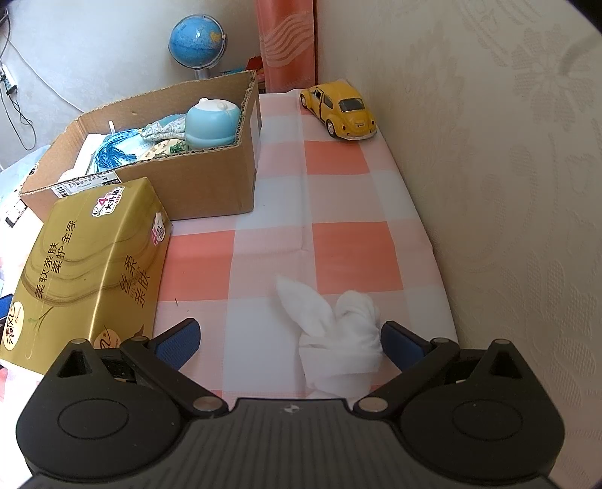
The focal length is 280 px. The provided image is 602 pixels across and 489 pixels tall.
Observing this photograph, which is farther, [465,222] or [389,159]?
[389,159]

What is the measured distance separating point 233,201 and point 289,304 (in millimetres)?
96

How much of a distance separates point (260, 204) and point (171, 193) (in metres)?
0.07

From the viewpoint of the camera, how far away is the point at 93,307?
10.7 cm

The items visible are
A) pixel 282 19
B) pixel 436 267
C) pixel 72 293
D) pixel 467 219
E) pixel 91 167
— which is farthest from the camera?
pixel 282 19

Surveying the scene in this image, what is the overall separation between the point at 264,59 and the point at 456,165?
71.4 cm

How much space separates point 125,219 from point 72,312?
2.36 inches

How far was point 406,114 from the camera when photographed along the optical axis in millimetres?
200

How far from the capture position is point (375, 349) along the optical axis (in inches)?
4.23

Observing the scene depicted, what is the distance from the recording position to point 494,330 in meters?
0.11

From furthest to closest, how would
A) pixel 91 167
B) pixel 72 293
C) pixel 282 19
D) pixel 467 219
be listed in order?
pixel 282 19 > pixel 91 167 > pixel 467 219 > pixel 72 293

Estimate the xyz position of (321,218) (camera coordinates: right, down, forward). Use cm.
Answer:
(2.2, -2.9, 20.3)

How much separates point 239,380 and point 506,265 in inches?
5.97

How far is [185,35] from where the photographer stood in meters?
0.66

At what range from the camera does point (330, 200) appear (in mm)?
212

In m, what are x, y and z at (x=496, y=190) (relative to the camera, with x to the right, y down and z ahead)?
(0.102, -0.033, 0.109)

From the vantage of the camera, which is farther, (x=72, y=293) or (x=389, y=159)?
(x=389, y=159)

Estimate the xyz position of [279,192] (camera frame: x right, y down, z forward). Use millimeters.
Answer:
(-9, -53, 221)

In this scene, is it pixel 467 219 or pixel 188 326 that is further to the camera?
pixel 467 219

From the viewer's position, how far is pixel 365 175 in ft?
0.75

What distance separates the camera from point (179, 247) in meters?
0.20

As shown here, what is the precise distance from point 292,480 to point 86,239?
158 mm

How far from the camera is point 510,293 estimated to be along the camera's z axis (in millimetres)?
104
